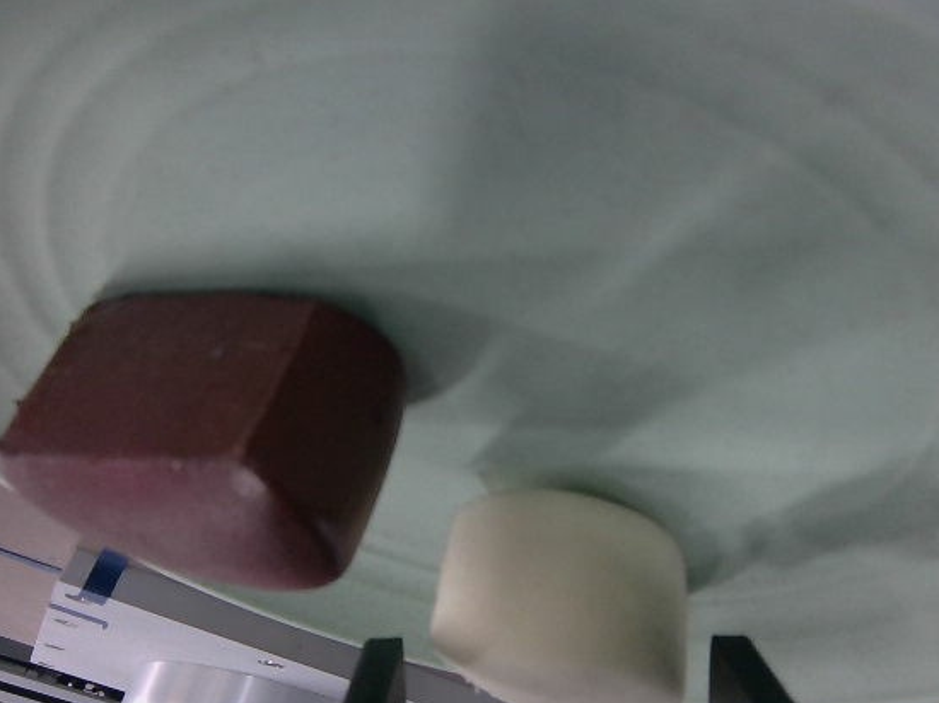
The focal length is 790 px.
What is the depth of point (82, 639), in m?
0.371
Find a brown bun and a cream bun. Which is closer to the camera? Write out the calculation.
Brown bun: pixel (217, 434), depth ≈ 10.2 cm
Cream bun: pixel (565, 606), depth ≈ 14.0 cm
Compare the depths: 10.2 < 14.0
Closer to the camera: brown bun
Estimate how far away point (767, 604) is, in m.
0.171
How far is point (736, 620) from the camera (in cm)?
17.8
